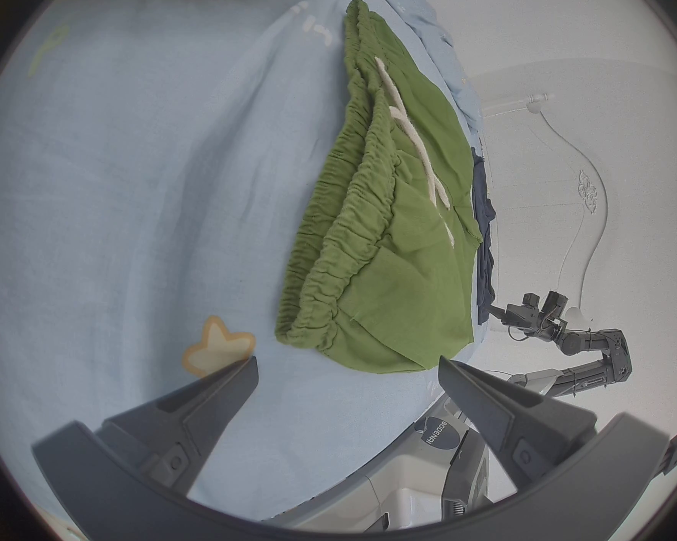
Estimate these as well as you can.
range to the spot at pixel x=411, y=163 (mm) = 127
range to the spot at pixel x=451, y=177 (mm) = 209
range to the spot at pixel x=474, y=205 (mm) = 525
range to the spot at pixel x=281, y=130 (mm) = 96
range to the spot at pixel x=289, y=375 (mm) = 101
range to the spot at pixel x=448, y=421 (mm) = 262
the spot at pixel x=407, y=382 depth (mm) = 200
